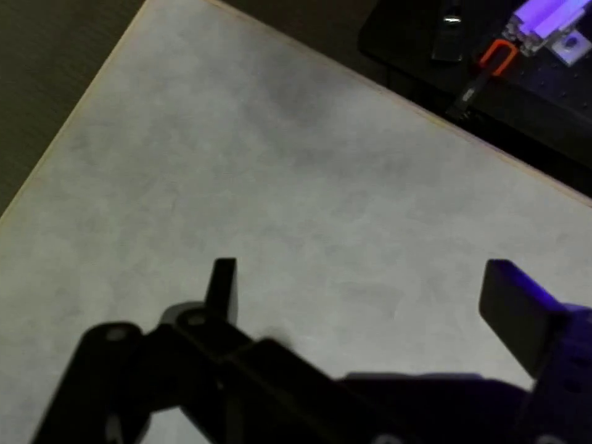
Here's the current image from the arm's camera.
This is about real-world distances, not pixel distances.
Measure how far the point at column 15, row 36 and the point at column 281, row 112 are from each other. Roughly is fine. Answer in a sentence.

From the point at column 15, row 36 to the point at column 281, row 112 it is 143 centimetres.

Depth to the point at column 281, row 112, please. Roughly is fine. Answer in a sentence.

The z-distance from the camera to the point at column 281, row 112 is 58 centimetres.

Where along the depth axis is the point at column 15, row 36, counting from the camera? Roughly is fine. Answer in a sentence.

The distance from the camera to the point at column 15, row 36 is 153 centimetres.

For this image, determine the depth of the point at column 28, row 320. Roughly is fine. Answer in a sentence.

The camera's distance to the point at column 28, row 320 comes out to 59 centimetres.

The point at column 152, row 110 — depth? Roughly is fine. Answer in a sentence.

The point at column 152, row 110 appears at a camera distance of 61 centimetres.

Length of the straight line joining the point at column 420, row 153 and the point at column 525, row 134? Roughly is fine. Answer in a sentence.

The straight-line distance between the point at column 420, row 153 and the point at column 525, row 134 is 12 centimetres.

If I'm looking through this camera, how far away is the point at column 575, row 209? Roughly is fine. Answer in a sentence.

Measured from the camera, the point at column 575, row 209 is 51 centimetres away.

Now find how far the point at column 28, row 320 is from the point at column 575, row 209. Roughly is fine. Answer in a sentence.

The direct distance between the point at column 575, row 209 and the point at column 28, row 320 works out to 68 centimetres.

